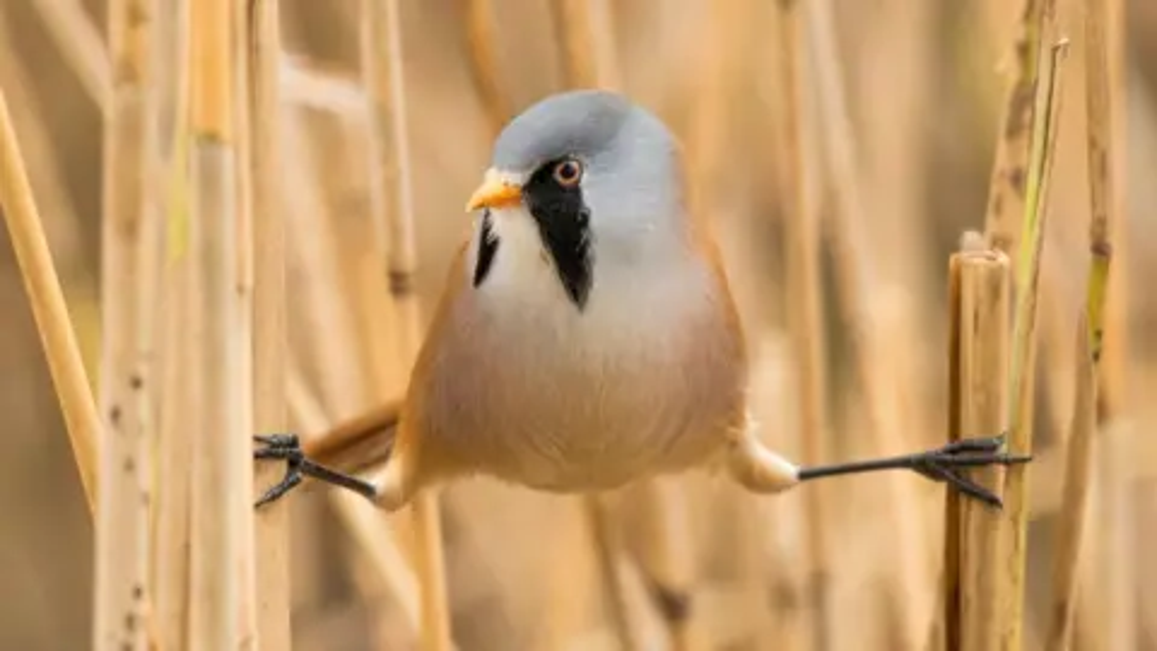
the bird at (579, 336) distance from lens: 45.1 cm.
